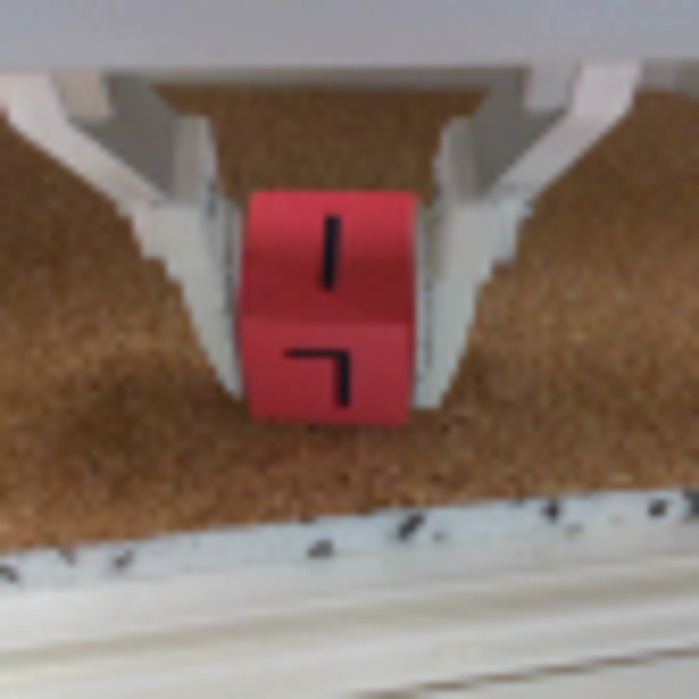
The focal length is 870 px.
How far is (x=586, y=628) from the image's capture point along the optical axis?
0.168m

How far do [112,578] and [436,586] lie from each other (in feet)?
0.206

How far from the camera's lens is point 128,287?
241 millimetres

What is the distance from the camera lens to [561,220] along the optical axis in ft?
1.005

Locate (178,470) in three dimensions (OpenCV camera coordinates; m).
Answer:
(-0.036, 0.024, 0.177)

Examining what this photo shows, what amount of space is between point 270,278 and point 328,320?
0.015 metres

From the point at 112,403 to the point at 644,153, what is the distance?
273mm

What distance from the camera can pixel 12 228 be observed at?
0.874ft

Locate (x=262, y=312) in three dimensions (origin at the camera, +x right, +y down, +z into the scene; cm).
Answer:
(-1.8, -0.7, 16.7)

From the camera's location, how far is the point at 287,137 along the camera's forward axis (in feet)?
1.184

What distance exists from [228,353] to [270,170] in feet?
0.534

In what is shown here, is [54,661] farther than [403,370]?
No

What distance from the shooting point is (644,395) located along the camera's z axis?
0.213 m

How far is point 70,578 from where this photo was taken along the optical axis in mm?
166

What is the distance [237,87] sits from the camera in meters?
0.413

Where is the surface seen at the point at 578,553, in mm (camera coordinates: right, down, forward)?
(46, 42, 183)

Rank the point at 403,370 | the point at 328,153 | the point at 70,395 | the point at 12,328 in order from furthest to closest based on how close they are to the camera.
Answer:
the point at 328,153
the point at 12,328
the point at 70,395
the point at 403,370

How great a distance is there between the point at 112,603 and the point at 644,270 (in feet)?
0.623

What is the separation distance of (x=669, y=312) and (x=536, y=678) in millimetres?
131

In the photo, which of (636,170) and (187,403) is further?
(636,170)

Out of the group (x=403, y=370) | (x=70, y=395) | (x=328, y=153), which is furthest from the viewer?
(x=328, y=153)

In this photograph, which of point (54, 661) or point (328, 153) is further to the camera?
point (328, 153)

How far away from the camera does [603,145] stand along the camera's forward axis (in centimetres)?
38.4
